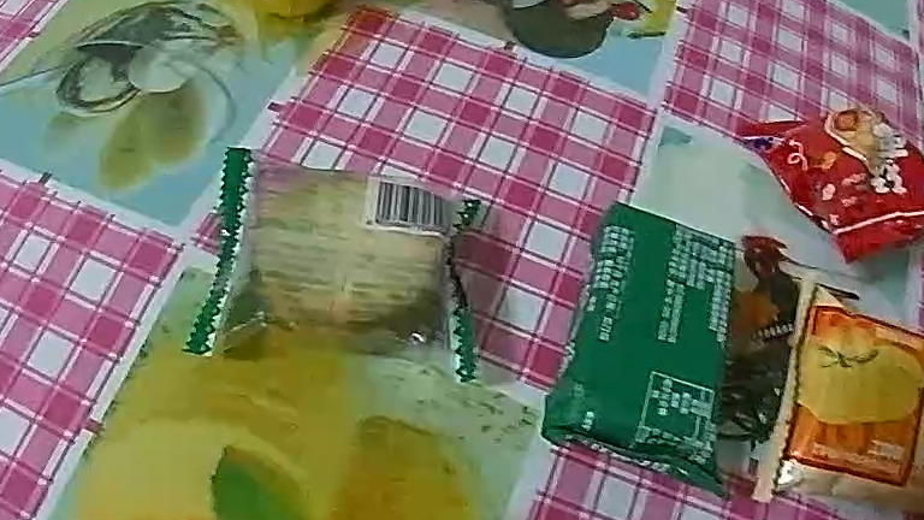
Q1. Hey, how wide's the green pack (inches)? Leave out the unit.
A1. 1.7

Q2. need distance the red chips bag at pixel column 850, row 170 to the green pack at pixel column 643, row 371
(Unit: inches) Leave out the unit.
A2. 4.1

